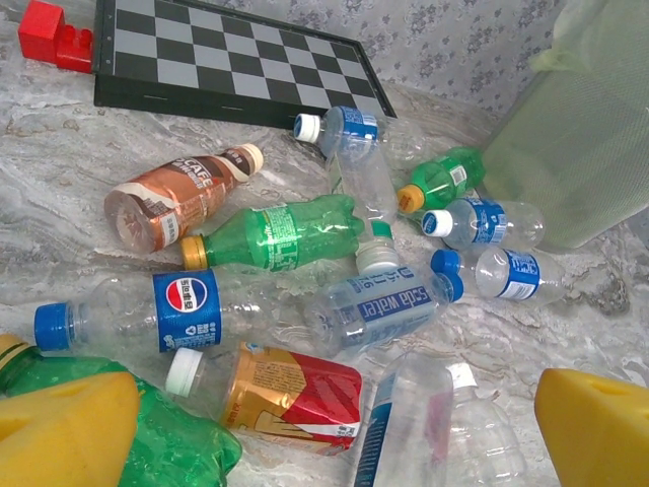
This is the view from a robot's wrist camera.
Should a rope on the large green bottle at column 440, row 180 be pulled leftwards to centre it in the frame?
Yes

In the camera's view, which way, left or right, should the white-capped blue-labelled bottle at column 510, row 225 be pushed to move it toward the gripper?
Left

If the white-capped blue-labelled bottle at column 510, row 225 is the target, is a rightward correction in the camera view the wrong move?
No

